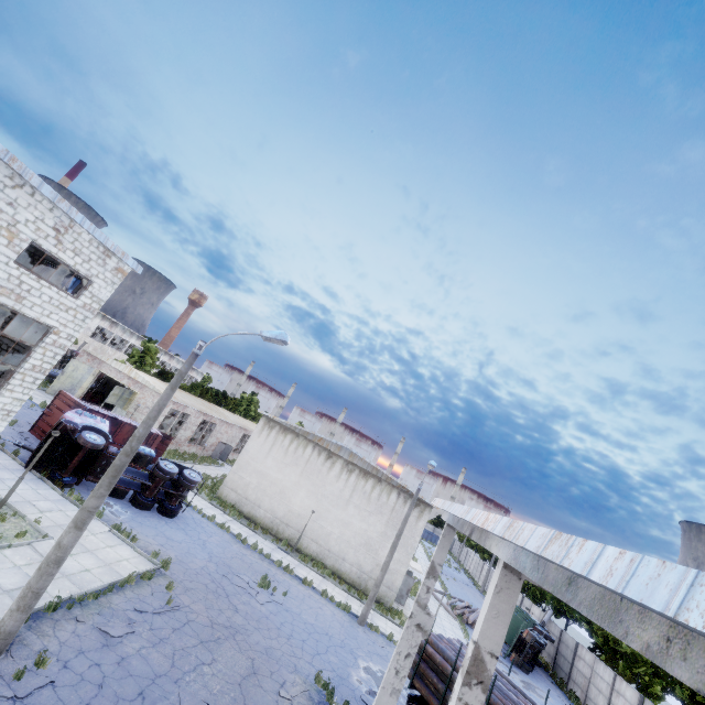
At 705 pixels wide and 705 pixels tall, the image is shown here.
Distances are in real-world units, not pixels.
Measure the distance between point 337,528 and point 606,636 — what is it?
24943 millimetres

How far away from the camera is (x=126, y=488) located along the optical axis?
20312 millimetres

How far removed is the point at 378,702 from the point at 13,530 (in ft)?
46.8

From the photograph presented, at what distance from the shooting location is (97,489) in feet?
31.2

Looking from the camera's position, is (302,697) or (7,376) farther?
(7,376)

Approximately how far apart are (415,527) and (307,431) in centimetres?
1148

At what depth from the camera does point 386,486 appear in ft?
94.2

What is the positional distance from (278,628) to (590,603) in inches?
685

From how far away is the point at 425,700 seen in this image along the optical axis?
12.8 metres

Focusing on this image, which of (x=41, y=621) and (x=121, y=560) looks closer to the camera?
(x=41, y=621)

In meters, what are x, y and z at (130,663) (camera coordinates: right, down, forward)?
(-6.47, 9.07, 10.27)

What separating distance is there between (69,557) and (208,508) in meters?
14.1

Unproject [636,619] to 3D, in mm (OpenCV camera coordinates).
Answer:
(2119, 1995, 2633)

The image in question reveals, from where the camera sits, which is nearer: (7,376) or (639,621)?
(639,621)

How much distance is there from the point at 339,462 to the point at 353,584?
889 centimetres

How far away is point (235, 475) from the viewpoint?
3033 centimetres

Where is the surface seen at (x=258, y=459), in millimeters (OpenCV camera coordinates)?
(-8170, 9317, 30578)

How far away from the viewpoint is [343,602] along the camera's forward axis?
2294 centimetres

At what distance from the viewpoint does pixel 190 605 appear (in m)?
14.3

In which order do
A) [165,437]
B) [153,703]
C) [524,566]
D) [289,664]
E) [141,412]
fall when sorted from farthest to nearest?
[141,412] → [165,437] → [289,664] → [153,703] → [524,566]

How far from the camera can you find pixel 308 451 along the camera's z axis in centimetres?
3038

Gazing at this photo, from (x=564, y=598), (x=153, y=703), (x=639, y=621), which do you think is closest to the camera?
(x=639, y=621)

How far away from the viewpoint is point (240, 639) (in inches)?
548
